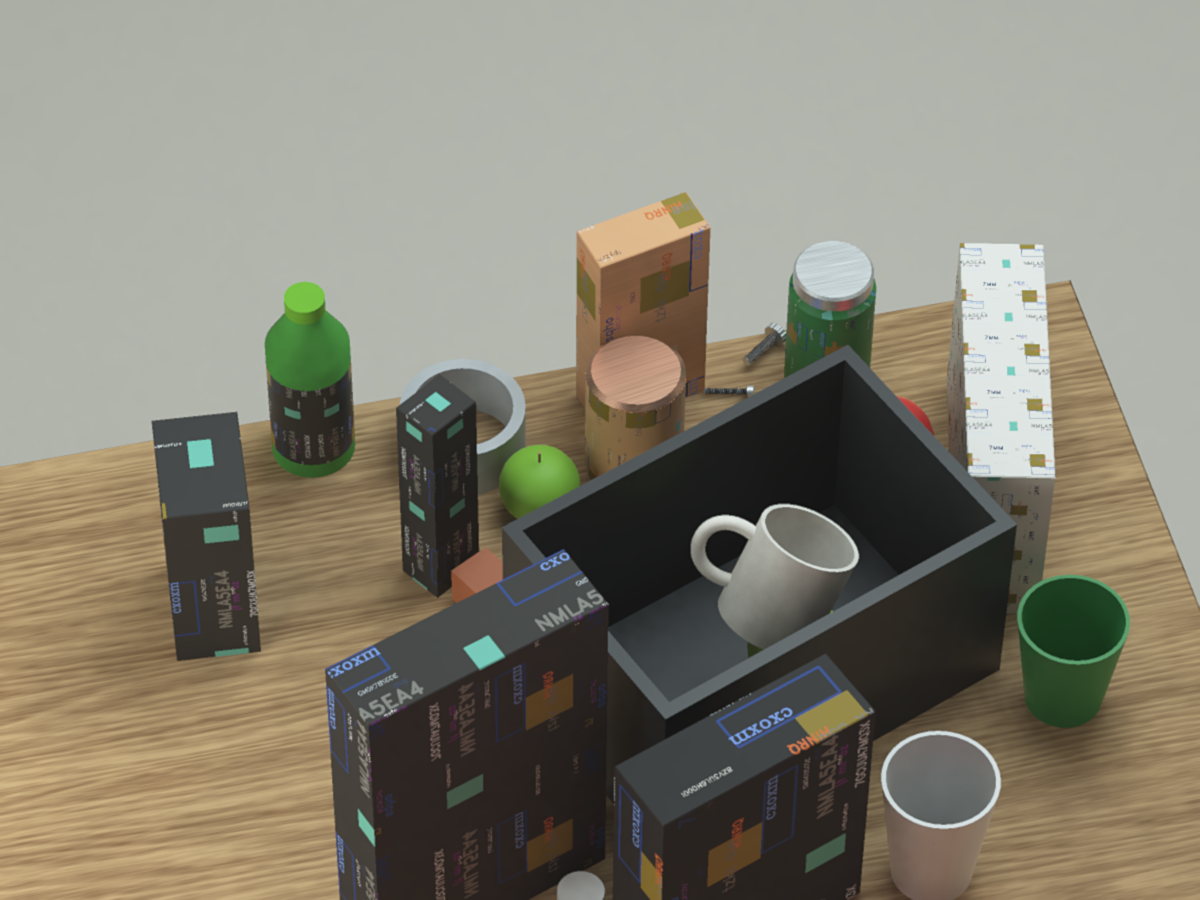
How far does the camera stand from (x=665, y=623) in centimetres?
349.8

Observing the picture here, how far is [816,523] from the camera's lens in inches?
133.15

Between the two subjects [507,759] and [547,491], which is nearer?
[507,759]

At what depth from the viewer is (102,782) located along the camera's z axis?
3408mm

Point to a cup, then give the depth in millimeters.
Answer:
(1069,647), 3461 millimeters

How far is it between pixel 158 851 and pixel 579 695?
36.4 cm

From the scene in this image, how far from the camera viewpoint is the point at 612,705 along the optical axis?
3.312 meters

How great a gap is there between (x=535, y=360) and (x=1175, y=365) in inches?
23.92

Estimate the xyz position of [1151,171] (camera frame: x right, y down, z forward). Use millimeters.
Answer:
(542, -274, 4696)

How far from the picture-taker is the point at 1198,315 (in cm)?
457.8

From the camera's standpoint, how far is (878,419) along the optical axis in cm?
343.8

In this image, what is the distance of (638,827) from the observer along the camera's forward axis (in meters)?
3.168

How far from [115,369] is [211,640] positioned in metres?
1.099

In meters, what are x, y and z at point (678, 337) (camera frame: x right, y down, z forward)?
(0.059, -0.084, 3.578)

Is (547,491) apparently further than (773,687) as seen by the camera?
Yes

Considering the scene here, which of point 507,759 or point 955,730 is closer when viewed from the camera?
point 507,759

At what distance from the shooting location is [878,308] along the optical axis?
4.581 meters

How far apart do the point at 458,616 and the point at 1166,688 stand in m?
0.608
